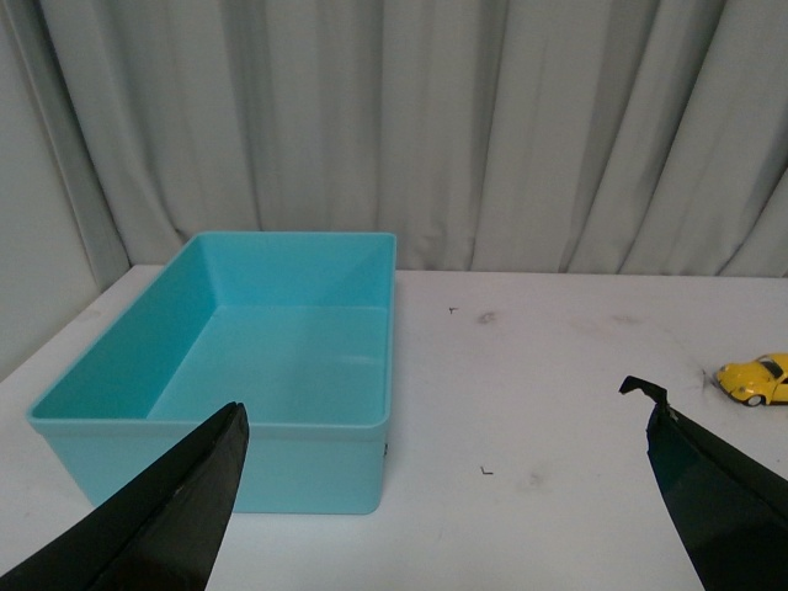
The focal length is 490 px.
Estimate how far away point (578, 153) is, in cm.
58.4
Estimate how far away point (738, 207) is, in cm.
60.8
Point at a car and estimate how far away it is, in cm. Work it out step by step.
Position in the image: (756, 382)
Opposite edges: (751, 361), (755, 405)
Span in the image = √((755 − 751)² + (405 − 361)²) = 44 px
Actual span ≈ 4.2 cm
Distance from the camera = focal length × actual span ÷ span in the image = 490 × 4.2 ÷ 44 = 46.8 cm
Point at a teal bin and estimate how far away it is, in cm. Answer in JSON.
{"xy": [269, 320], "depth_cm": 59.9}
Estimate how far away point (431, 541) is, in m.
0.353
